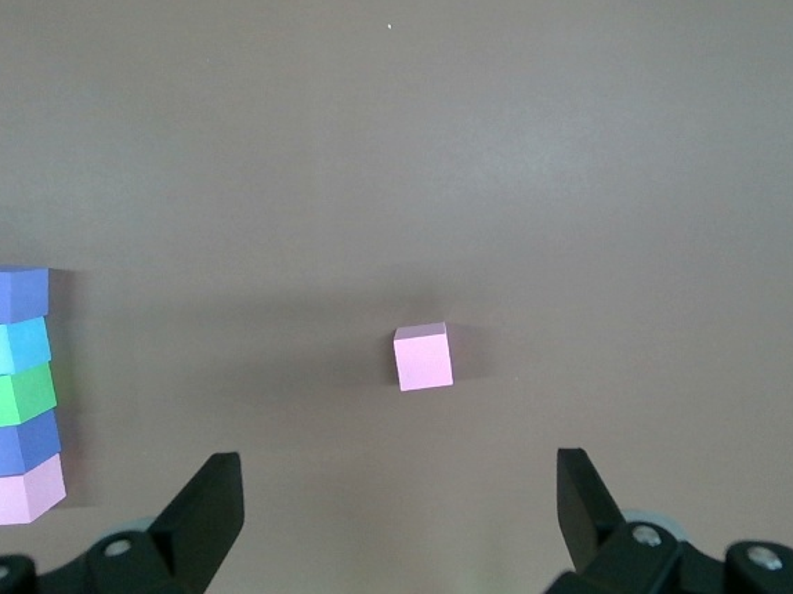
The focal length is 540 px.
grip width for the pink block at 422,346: 6cm
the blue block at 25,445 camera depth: 63cm
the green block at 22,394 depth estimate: 63cm
